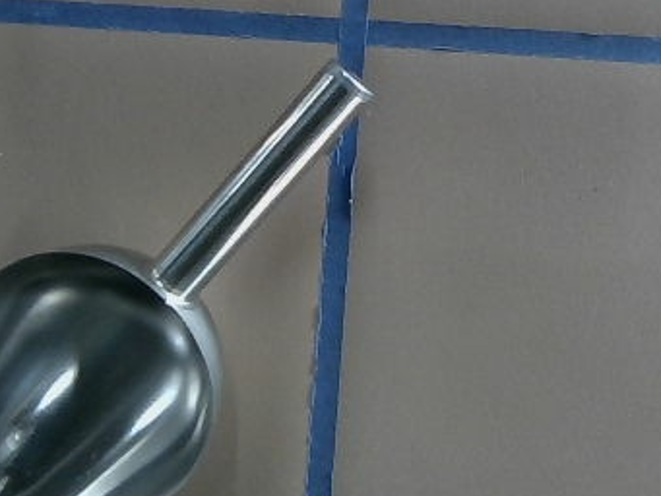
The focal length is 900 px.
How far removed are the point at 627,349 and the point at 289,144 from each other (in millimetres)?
154

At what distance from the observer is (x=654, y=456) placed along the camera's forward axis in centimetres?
34.4

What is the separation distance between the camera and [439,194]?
13.44 inches

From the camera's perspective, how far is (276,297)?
350 millimetres

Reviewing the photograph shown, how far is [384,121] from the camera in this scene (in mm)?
341

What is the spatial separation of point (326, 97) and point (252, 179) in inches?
1.43

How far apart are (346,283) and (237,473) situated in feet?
0.278

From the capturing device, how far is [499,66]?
0.335 m

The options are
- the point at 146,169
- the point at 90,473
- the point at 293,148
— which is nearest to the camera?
the point at 293,148

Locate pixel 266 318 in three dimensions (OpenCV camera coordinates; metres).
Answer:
(-0.025, 0.027, 0.351)

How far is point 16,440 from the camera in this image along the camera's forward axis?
329 millimetres

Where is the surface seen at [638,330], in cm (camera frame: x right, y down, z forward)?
(11.7, 3.1, 34.0)

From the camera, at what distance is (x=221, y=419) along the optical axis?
14.04 inches

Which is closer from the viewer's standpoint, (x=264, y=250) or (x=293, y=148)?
(x=293, y=148)

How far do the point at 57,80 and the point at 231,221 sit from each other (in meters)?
0.106

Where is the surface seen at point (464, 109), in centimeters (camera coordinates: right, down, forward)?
(5.1, -5.3, 33.8)

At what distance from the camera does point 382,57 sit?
33.8 cm

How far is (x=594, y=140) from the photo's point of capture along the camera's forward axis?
335 mm

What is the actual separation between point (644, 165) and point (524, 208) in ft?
0.158

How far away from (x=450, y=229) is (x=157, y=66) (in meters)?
0.130

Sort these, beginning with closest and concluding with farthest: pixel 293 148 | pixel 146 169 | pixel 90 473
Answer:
1. pixel 293 148
2. pixel 90 473
3. pixel 146 169

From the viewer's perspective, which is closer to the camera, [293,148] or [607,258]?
[293,148]
